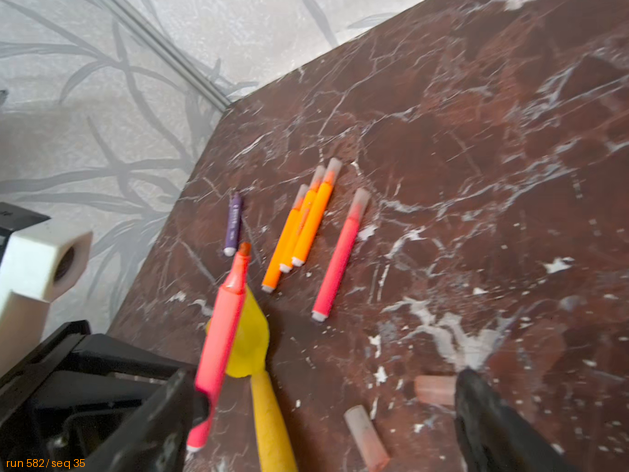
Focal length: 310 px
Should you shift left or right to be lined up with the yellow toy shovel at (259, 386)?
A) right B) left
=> B)
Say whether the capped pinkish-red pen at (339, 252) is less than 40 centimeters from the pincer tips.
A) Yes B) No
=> A)
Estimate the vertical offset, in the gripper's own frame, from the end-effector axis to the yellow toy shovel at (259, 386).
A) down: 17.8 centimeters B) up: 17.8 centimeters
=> A)
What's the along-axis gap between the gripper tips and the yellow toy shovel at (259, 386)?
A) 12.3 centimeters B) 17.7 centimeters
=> A)
